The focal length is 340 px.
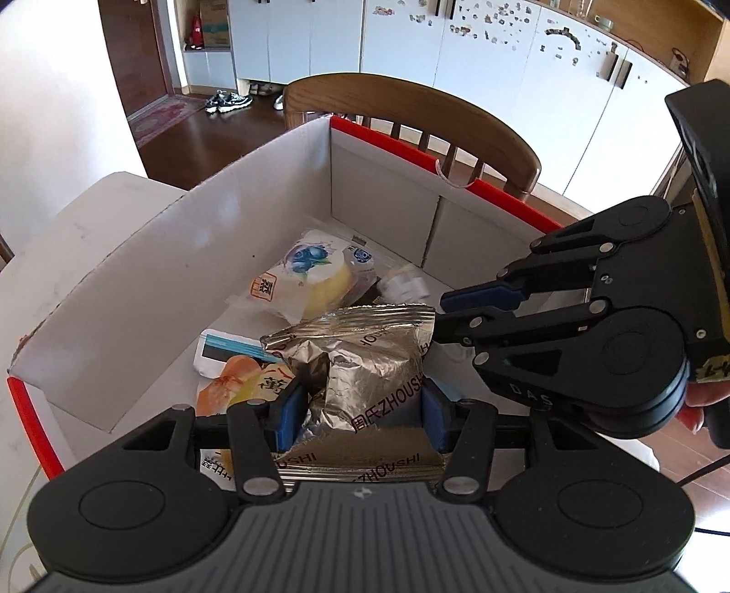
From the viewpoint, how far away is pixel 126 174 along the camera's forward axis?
14.18 inches

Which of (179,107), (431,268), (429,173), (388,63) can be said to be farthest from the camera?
(179,107)

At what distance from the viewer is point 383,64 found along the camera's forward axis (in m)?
1.451

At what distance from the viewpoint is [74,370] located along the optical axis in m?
0.144

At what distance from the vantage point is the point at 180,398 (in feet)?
0.695

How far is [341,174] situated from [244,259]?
0.104 metres

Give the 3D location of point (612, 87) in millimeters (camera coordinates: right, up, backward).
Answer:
(1082, 937, -951)

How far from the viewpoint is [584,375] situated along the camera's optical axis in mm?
89

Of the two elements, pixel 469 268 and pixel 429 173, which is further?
pixel 469 268

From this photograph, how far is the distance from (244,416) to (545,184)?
185.1 centimetres

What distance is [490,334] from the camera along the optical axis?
0.463 feet

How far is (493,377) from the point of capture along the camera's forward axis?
0.125m

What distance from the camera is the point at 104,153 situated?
0.803 meters

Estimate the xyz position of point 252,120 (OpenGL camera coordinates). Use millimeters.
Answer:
(-712, 1187, -1899)

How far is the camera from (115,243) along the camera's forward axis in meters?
0.292

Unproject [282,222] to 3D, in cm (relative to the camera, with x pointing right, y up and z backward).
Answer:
(-6.3, 6.4, -26.0)

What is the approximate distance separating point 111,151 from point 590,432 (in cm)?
129.7

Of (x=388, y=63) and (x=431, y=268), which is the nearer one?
(x=431, y=268)

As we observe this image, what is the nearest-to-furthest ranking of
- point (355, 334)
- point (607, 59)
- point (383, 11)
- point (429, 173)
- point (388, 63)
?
point (355, 334) < point (429, 173) < point (607, 59) < point (383, 11) < point (388, 63)

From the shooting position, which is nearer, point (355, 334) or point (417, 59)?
point (355, 334)

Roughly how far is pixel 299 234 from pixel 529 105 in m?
1.537

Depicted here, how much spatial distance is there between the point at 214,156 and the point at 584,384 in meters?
2.013

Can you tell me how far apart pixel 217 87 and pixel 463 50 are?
185.7 centimetres
